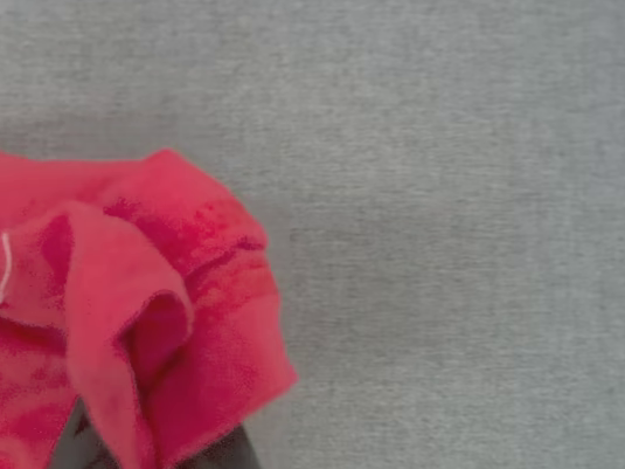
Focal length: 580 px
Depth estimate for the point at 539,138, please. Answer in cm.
19.9cm.

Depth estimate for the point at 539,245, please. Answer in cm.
19.7cm.

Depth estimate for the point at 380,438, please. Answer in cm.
18.5cm.

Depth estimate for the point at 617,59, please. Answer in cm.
20.8cm.

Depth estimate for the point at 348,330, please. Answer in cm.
18.1cm.

